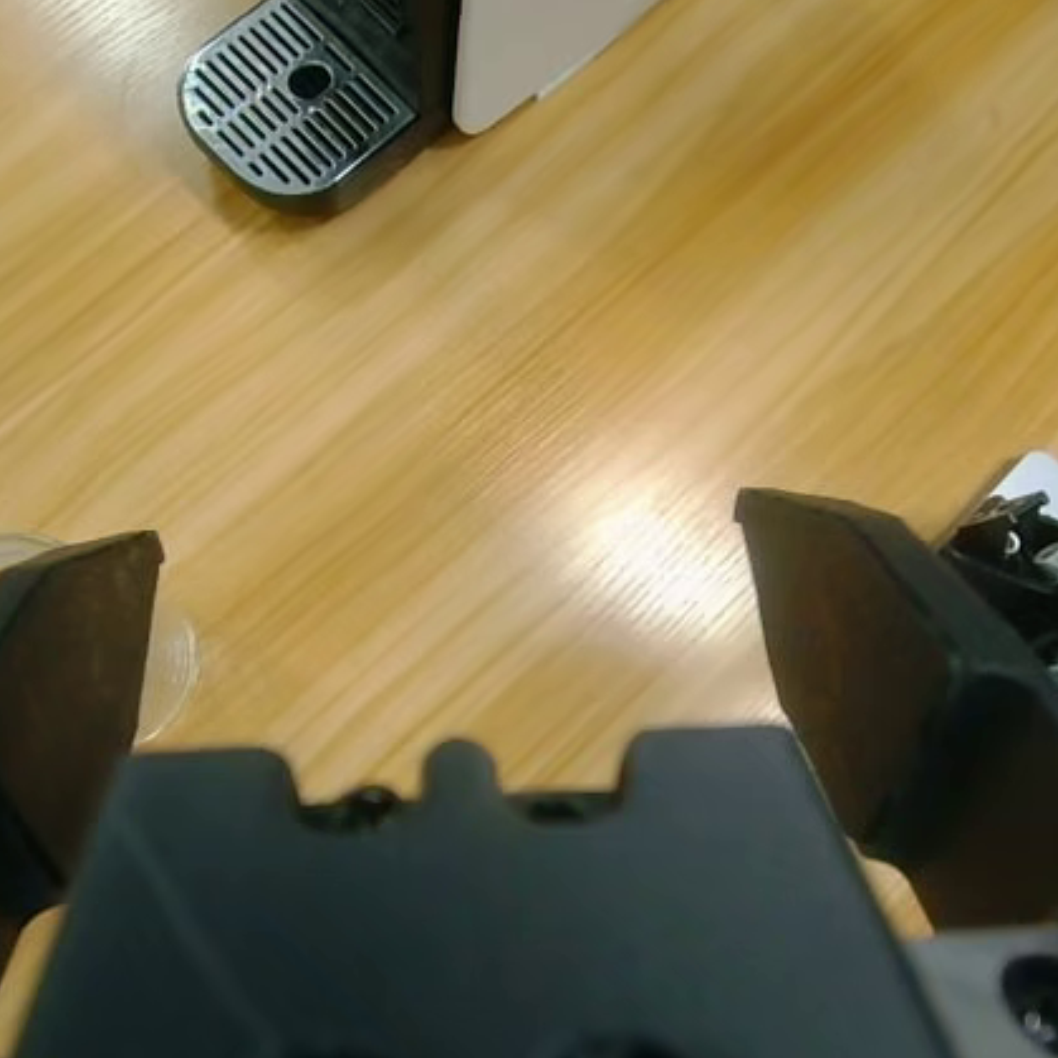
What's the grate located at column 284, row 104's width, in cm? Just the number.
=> 8.2
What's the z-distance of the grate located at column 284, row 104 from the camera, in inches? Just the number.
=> 12.1
